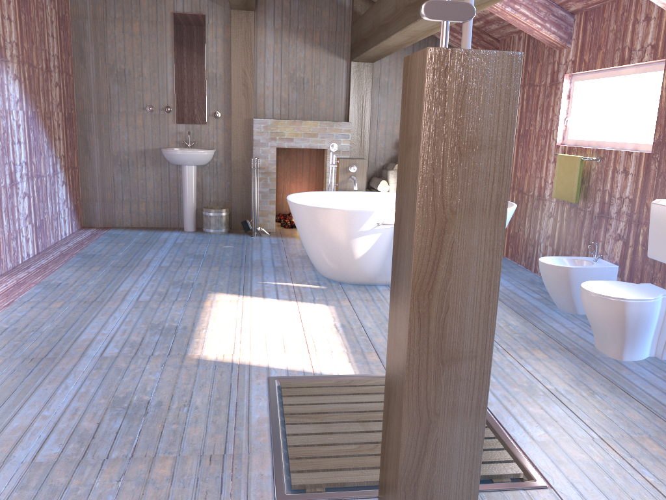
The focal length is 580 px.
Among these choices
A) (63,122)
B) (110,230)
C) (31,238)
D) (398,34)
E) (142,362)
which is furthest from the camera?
(110,230)

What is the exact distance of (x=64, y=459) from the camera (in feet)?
7.16

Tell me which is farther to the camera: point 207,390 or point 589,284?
point 589,284

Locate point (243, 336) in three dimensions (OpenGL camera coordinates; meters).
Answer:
(-0.54, -0.53, -3.49)

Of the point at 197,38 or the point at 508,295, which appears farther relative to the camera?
the point at 197,38

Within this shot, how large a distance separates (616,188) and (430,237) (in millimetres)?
3111

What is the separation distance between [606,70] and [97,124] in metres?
5.19

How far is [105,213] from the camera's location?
674cm

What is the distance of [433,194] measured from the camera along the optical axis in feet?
5.08

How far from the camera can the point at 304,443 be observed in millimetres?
2341

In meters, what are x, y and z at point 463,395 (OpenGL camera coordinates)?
(0.38, -0.43, -1.69)

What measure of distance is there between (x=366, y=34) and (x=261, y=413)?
4303mm

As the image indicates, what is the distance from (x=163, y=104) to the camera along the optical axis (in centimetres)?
656

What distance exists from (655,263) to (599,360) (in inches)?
33.1

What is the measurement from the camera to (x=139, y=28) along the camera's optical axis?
6355 mm

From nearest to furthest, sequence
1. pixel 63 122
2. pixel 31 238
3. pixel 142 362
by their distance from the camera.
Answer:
pixel 142 362, pixel 31 238, pixel 63 122

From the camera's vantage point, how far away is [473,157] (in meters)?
1.54

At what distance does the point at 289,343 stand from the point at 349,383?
2.09ft

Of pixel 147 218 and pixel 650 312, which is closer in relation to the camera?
pixel 650 312

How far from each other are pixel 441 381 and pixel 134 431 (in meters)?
1.40

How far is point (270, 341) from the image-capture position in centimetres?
343

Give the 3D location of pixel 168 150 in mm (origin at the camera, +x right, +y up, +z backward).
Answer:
(-1786, 1078, -6271)

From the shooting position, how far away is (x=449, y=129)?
4.97 feet
